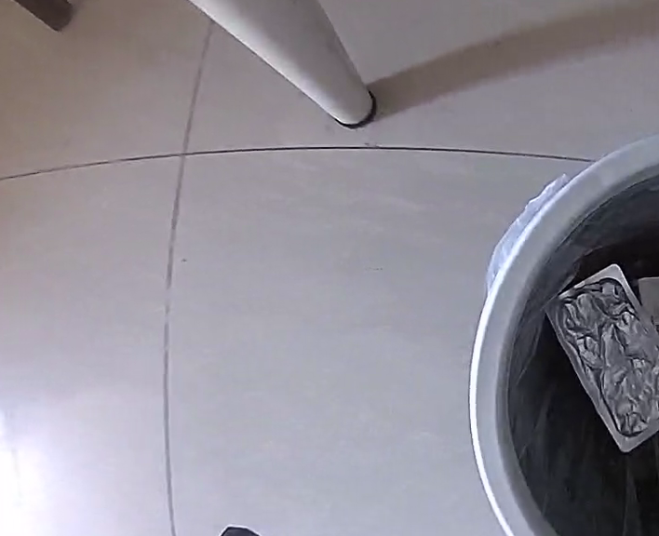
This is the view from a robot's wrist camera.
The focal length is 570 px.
Are the camera and the point at pixel [622, 355] separated by more than 10 cm? Answer yes or no. yes
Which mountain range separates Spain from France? The Pyrenees
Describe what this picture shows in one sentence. A pale tiled floor is seen from above, with a white furniture leg at the top and a round bin on the right holding a silvery, crumpled-looking pack.
Which one's further back, the spot at [308, 61] or the spot at [243, 113]? the spot at [243, 113]
how far is it the point at pixel [622, 355] to the spot at [625, 270] 6.5 cm
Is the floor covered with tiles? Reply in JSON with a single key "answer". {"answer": "yes"}
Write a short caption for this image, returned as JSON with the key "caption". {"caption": "A round bin on a light tiled floor near a white furniture leg"}
How far is the white table leg at pixel [273, 5] from me, looking through this camera? 31.2 cm
